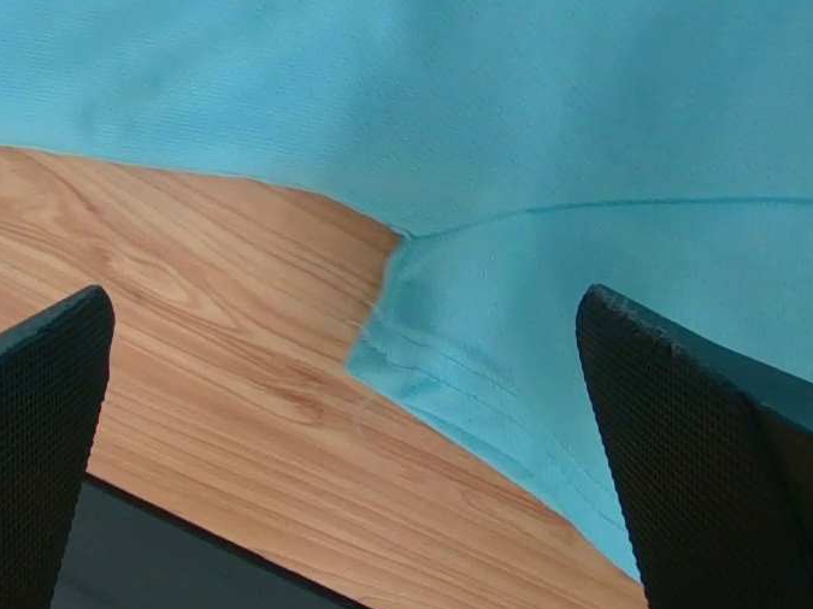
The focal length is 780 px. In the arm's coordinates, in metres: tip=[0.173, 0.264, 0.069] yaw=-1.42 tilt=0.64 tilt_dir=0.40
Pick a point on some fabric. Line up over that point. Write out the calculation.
Fabric: at (681, 35)
Where the gripper would land: (391, 220)
Gap right in the picture ≈ 0.067 m
Gap up in the picture ≈ 0.047 m
Picture right, in the arm's axes = (cos(yaw), sin(yaw)) = (cos(-1.42), sin(-1.42)) = (0.150, -0.989)
Picture up, in the arm's axes = (-sin(yaw), cos(yaw)) = (0.989, 0.150)
Move = gap right × picture right + gap up × picture up = 0.067 × (0.150, -0.989) + 0.047 × (0.989, 0.150) = (0.057, -0.059) m
New position = tip + move = (0.173, 0.264) + (0.057, -0.059) = (0.230, 0.205) m
Length of the move = √(0.057² + (-0.059)²) = 0.082 m
Lined up to begin with (within 0.02 m)? 0.082 ≥ 0.02, so no
